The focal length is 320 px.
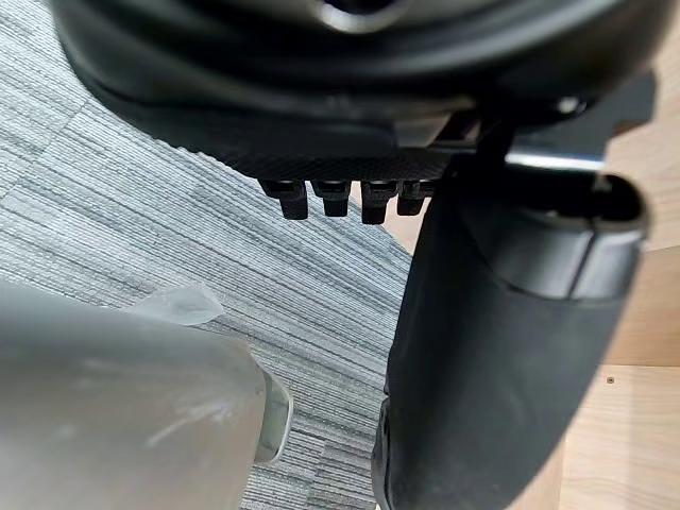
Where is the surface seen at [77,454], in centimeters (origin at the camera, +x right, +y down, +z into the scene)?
(-10.2, 6.8, 11.5)

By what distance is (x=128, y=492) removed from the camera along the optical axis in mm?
124

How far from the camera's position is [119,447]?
0.411 feet

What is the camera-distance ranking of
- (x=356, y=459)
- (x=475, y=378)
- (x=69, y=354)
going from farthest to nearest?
(x=356, y=459) > (x=69, y=354) > (x=475, y=378)

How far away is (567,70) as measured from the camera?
0.041 m

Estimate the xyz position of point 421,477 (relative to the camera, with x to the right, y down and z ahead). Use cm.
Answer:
(1.3, 3.9, 6.0)

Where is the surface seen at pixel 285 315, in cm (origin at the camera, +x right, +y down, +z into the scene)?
(-10.3, 6.6, 47.1)

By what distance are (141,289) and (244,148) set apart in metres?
0.414

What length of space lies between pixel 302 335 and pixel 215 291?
13.9 centimetres

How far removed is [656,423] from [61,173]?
878 millimetres

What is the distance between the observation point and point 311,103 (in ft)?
0.144

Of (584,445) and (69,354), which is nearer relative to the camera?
(69,354)

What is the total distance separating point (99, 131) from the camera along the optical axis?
391mm

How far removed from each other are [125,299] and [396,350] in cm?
42.0

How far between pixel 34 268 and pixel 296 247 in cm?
30.4

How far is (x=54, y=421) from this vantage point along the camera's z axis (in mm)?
112

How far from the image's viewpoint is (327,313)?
505mm

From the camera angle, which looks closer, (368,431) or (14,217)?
(14,217)

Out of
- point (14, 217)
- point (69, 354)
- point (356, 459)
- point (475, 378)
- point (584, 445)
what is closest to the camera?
point (475, 378)

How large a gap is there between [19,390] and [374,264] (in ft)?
1.594

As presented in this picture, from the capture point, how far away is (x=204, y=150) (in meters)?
0.060

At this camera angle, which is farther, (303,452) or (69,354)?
(303,452)

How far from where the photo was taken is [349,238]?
1.800 feet
